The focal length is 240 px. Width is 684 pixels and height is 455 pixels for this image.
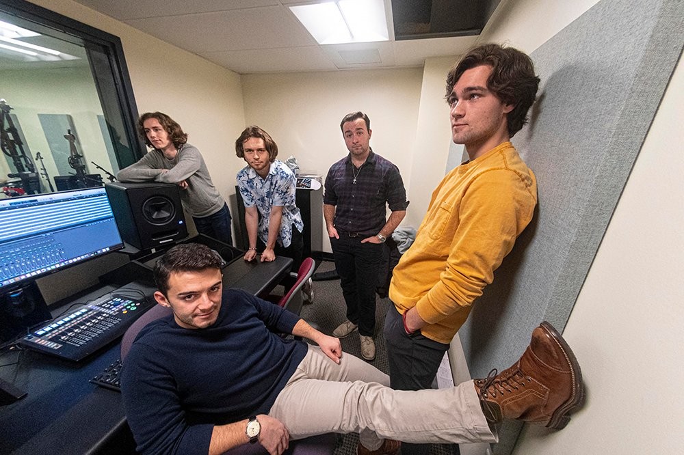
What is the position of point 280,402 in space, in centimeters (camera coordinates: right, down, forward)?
(-24, 70, 95)

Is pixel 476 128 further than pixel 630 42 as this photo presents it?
Yes

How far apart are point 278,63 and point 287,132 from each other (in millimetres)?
785

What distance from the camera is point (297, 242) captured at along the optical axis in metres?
2.11

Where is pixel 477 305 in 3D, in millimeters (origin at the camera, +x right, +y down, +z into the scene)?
(662, 381, 1174)

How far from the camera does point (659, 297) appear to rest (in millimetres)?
446

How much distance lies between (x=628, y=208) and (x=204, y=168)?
2342 mm

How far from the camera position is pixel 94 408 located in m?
0.76

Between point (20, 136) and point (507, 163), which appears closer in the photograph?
point (507, 163)

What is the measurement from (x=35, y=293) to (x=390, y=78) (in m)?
3.15

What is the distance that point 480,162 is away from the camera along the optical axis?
799 millimetres

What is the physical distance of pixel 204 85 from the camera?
2.51m

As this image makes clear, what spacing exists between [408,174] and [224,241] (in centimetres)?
218

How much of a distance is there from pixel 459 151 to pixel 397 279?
56.8 inches

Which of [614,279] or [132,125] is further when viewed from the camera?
[132,125]

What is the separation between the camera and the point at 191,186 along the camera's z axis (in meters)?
1.93

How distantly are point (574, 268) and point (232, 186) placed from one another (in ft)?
10.9

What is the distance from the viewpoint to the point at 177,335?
86cm

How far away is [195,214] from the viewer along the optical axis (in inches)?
82.0

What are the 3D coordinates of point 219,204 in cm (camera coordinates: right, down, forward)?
(-109, -20, 213)

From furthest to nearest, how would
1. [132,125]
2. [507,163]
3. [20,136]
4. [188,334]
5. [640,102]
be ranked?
1. [132,125]
2. [20,136]
3. [188,334]
4. [507,163]
5. [640,102]

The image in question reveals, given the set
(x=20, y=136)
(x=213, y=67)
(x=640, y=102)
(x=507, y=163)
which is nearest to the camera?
(x=640, y=102)

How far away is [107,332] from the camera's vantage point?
1.01 meters
